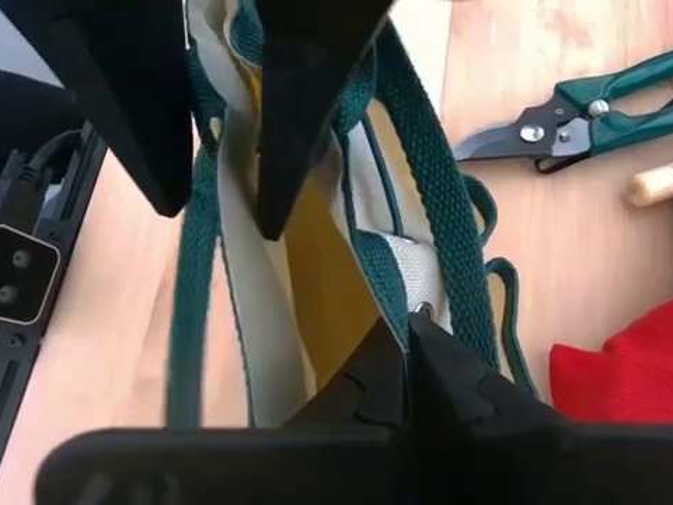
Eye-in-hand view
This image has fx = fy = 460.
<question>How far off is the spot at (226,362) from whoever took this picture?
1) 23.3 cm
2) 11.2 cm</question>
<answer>1</answer>
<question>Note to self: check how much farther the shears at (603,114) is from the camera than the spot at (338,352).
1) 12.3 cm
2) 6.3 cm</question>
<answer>1</answer>
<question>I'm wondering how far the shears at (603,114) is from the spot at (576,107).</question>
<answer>1.4 cm</answer>
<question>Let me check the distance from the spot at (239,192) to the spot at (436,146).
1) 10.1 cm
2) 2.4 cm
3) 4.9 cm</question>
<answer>3</answer>
